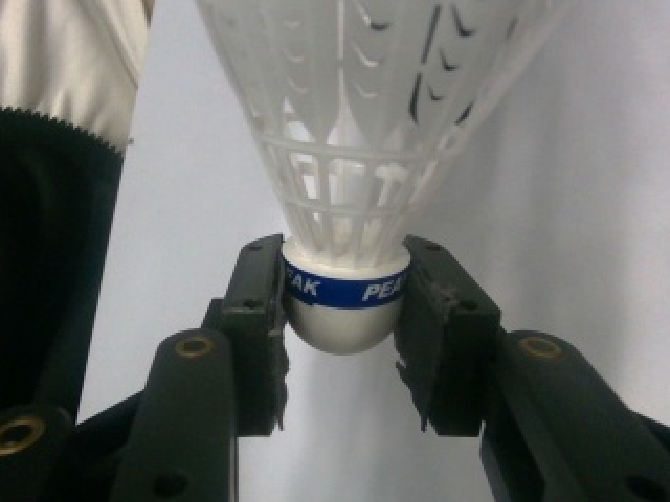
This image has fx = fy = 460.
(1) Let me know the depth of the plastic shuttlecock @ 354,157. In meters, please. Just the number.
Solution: 0.057
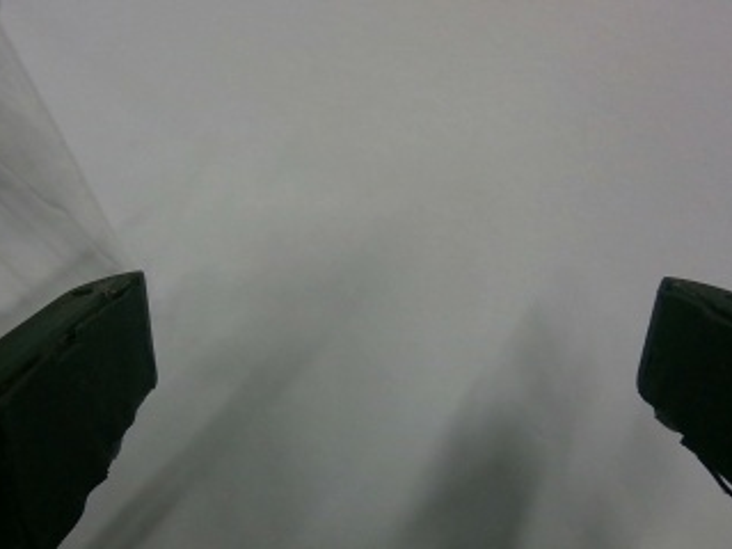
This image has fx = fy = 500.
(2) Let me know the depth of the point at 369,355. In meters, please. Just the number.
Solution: 0.125
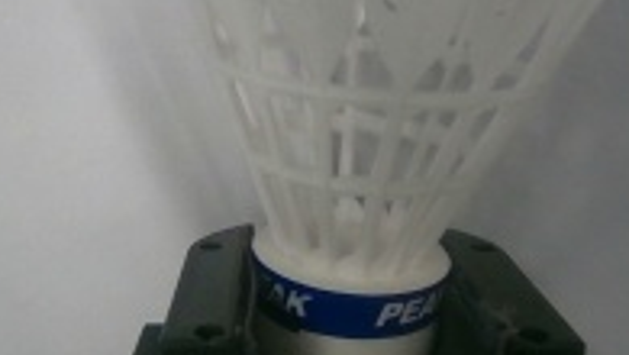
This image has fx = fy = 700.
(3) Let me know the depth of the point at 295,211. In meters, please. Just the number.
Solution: 0.067
